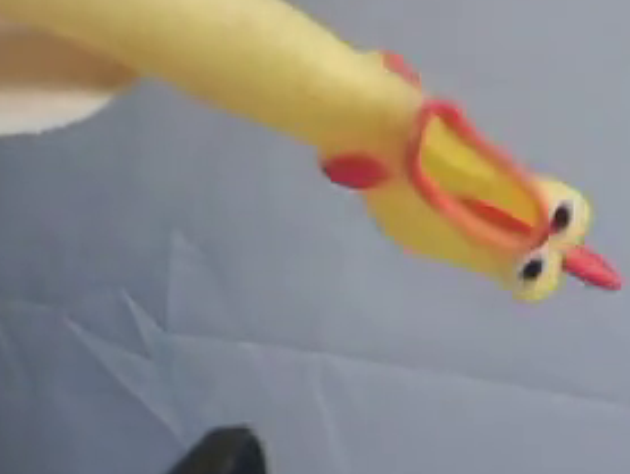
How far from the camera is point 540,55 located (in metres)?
0.403

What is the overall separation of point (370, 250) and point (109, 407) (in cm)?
15.5

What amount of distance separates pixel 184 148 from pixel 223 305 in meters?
0.068

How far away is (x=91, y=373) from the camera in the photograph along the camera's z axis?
529mm

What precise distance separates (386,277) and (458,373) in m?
0.048

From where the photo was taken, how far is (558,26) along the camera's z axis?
397 millimetres

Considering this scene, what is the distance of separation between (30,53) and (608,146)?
0.240 meters

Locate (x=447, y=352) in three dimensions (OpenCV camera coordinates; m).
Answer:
(0.053, 0.046, 0.443)

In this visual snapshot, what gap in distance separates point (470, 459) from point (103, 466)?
0.182 m

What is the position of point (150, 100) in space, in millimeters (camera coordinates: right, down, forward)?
(-68, -58, 486)

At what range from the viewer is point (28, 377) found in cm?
54.6

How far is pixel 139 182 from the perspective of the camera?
1.629 ft

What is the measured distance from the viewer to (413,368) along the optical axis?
0.451 m

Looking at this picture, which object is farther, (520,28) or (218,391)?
(218,391)

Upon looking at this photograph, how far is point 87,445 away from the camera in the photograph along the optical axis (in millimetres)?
539

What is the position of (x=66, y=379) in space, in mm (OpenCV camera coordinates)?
(-112, 65, 536)

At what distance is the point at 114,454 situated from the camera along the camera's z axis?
0.533 meters

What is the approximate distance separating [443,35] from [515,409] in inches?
5.82

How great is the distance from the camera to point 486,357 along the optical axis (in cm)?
43.5
